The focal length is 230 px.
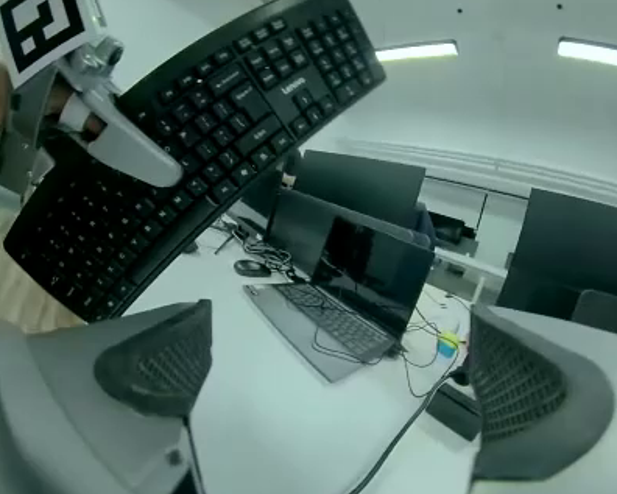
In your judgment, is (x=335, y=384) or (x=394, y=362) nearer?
(x=335, y=384)

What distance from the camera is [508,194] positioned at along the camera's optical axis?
98.60 inches

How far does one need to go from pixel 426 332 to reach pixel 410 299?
0.478ft

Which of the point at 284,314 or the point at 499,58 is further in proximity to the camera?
the point at 499,58

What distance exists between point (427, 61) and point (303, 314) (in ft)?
13.534

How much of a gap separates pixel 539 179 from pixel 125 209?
3571 mm

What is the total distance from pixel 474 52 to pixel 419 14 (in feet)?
2.843

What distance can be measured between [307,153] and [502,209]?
3.081m

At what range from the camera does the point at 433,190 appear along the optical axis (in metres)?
3.431

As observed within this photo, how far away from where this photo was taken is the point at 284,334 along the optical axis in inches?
17.96

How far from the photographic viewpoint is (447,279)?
315.1 cm

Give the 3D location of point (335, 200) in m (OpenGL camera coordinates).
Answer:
(0.111, 0.189, -0.943)

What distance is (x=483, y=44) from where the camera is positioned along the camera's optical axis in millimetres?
1659

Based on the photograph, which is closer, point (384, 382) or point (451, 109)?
point (384, 382)

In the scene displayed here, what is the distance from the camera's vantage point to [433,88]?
9.488 ft

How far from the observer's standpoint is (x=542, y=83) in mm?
1626

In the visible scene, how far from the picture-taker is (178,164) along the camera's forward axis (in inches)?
7.12

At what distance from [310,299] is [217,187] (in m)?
0.457

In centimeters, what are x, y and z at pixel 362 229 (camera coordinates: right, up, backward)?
(14.3, 4.3, -61.7)

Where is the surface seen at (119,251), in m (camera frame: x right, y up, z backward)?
(-0.173, -0.012, -0.192)

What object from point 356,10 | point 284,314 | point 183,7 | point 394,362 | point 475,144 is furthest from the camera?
point 475,144

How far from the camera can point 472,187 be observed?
9.665 ft

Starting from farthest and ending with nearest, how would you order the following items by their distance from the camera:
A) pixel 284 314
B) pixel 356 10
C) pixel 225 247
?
1. pixel 356 10
2. pixel 225 247
3. pixel 284 314
